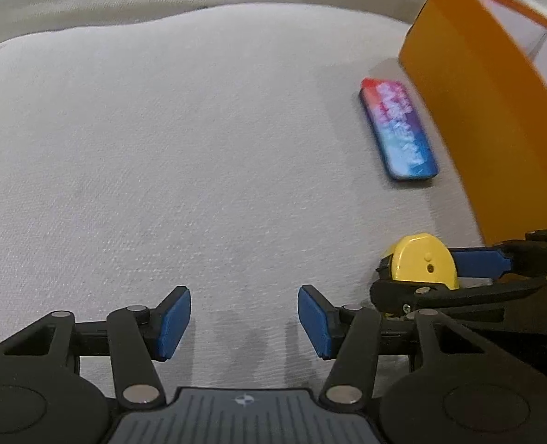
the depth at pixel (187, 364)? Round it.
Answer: 0.18 metres.
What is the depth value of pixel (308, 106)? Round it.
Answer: 0.27 metres.
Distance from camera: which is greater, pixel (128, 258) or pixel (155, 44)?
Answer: Pixel (155, 44).
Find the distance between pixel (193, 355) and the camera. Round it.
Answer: 0.18 metres.
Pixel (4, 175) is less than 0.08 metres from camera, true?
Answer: Nope.
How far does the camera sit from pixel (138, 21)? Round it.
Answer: 0.31 metres.
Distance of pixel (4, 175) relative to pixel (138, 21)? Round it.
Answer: 0.22 metres.
